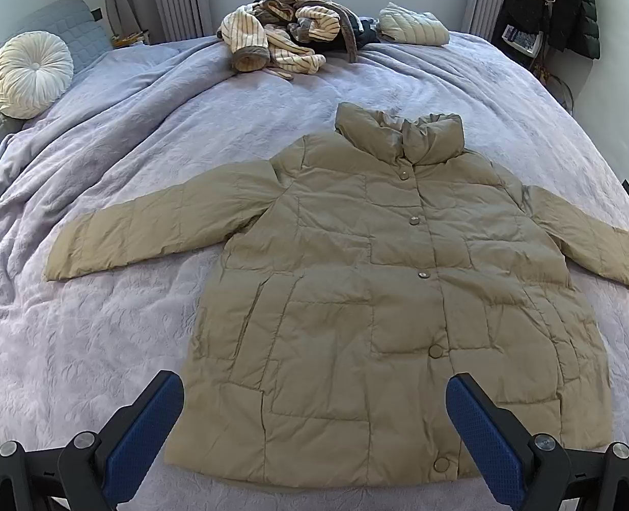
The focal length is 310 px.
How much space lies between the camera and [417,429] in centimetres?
25.7

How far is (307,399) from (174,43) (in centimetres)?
169.1

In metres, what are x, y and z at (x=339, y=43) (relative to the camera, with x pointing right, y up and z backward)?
(0.079, 0.666, -0.822)

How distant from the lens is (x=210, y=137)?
631 millimetres

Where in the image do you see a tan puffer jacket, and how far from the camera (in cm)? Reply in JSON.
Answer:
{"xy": [376, 302], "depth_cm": 34.9}

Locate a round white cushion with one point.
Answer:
(30, 74)

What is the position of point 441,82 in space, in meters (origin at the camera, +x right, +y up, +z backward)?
(0.366, 0.511, -0.770)

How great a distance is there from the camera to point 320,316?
343mm

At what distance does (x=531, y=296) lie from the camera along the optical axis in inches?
13.90

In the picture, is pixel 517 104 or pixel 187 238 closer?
pixel 187 238

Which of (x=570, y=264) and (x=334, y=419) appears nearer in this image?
(x=334, y=419)

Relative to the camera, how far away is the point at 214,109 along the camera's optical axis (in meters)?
0.702

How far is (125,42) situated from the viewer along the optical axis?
1.374 m

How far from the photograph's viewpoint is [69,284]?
1.381 feet

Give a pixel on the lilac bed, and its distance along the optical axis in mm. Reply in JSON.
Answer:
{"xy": [71, 358], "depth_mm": 339}

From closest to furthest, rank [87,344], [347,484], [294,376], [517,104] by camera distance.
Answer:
[347,484], [294,376], [87,344], [517,104]

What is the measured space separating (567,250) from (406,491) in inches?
17.38

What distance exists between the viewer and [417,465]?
237mm

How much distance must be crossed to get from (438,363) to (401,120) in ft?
1.528

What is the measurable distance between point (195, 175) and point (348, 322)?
0.416m
